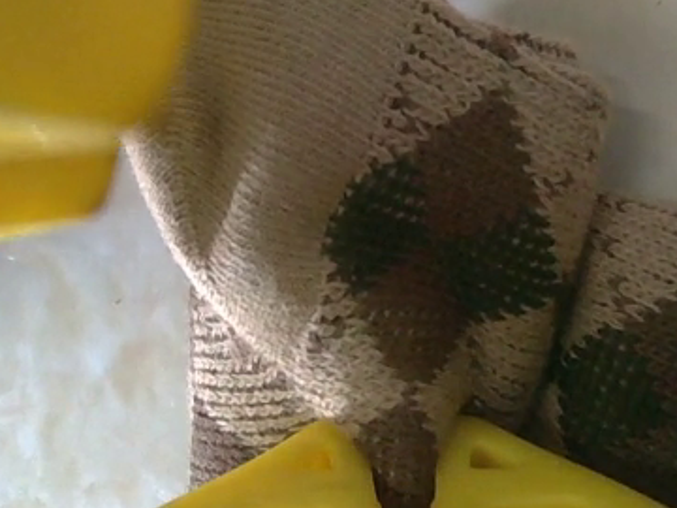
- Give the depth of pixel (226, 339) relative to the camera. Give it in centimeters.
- Approx. 9.6 cm
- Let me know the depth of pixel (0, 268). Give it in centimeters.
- Approx. 21.3 cm
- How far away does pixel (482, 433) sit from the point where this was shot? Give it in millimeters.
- Approx. 87 mm
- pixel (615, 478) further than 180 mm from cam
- No
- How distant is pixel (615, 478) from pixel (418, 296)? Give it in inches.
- Approx. 1.2 in
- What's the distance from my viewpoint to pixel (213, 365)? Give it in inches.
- Approx. 3.9 in
